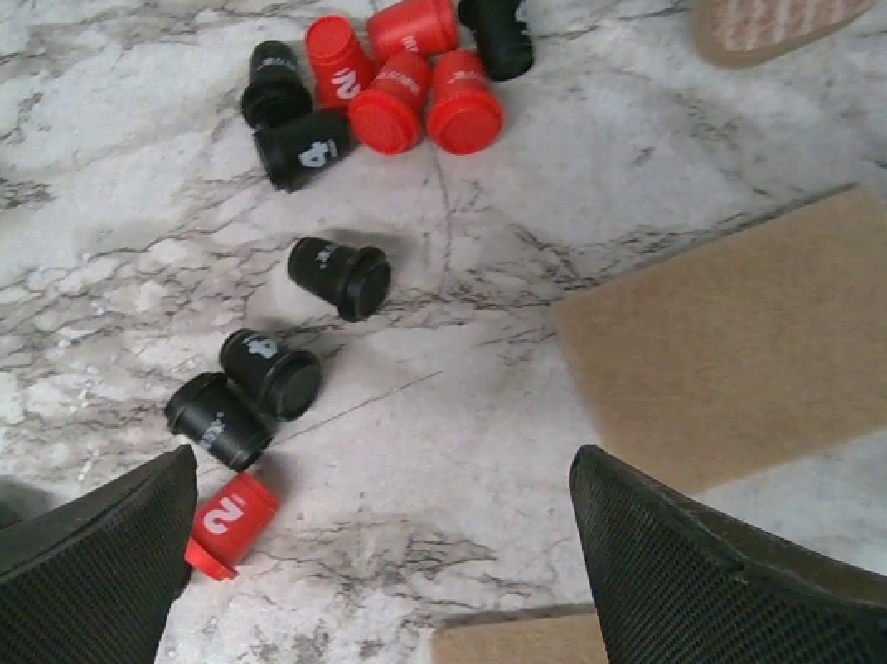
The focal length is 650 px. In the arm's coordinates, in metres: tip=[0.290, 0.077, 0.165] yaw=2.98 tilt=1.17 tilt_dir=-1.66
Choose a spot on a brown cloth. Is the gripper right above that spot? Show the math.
Brown cloth: at (741, 356)
Where the gripper would land: (436, 522)
Gap right in the picture ≈ 0.135 m
Gap up in the picture ≈ 0.068 m
Picture right, in the arm's axes = (cos(yaw), sin(yaw)) = (cos(2.98), sin(2.98)) = (-0.987, 0.161)
Picture up, in the arm's axes = (-sin(yaw), cos(yaw)) = (-0.161, -0.987)
Move = gap right · picture right + gap up · picture up = 0.135 · (-0.987, 0.161) + 0.068 · (-0.161, -0.987) = (-0.144, -0.045) m
Target = tip + move = (0.290, 0.077) + (-0.144, -0.045) = (0.146, 0.032) m
Distance to move = √((-0.144)² + (-0.045)²) = 0.151 m
Lined up (within 0.02 m)? 0.151 ≥ 0.02, so no
